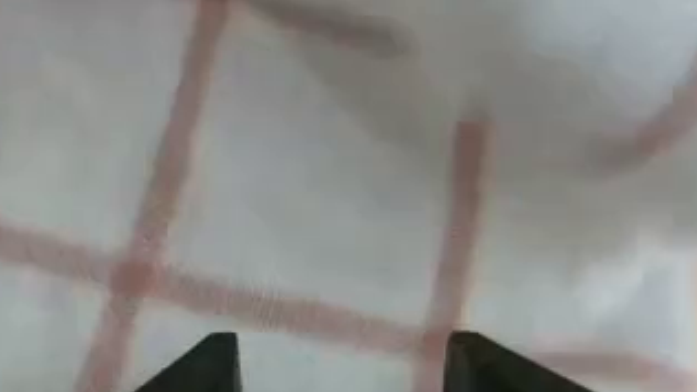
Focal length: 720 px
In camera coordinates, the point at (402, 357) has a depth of 143 millimetres.
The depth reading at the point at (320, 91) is 160 millimetres.
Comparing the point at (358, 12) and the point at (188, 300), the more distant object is the point at (358, 12).
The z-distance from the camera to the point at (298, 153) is 154 millimetres.
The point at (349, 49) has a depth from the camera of 165 millimetres.
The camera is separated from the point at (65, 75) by 147 millimetres.
